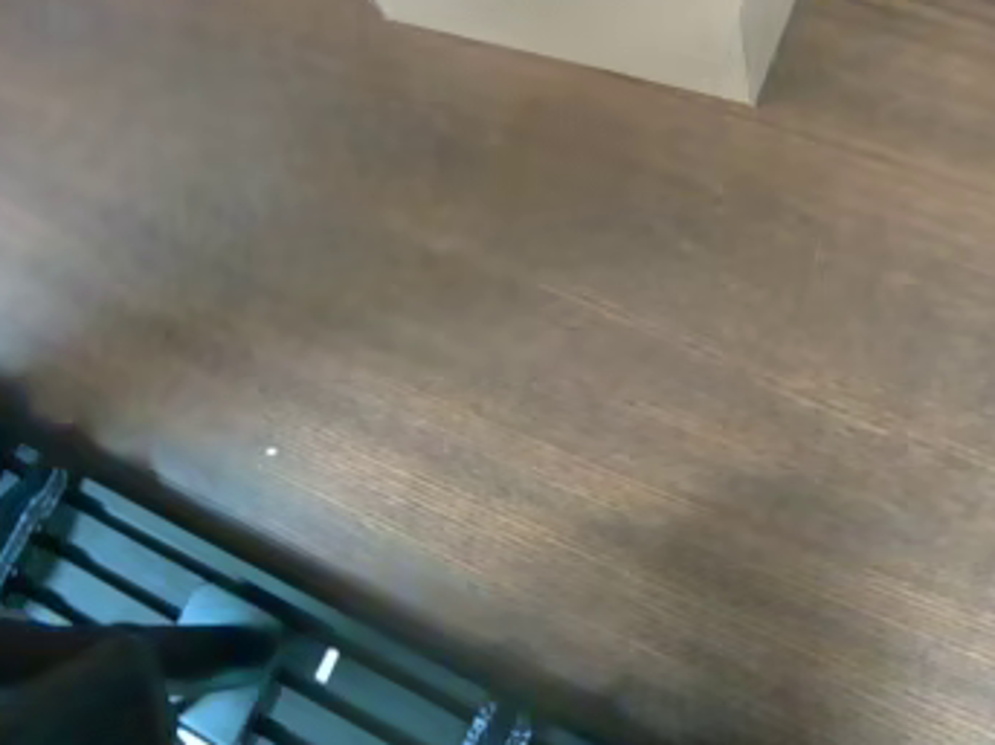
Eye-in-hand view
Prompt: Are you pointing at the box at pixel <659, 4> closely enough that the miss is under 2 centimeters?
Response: No.

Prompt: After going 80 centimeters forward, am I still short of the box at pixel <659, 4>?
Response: No.

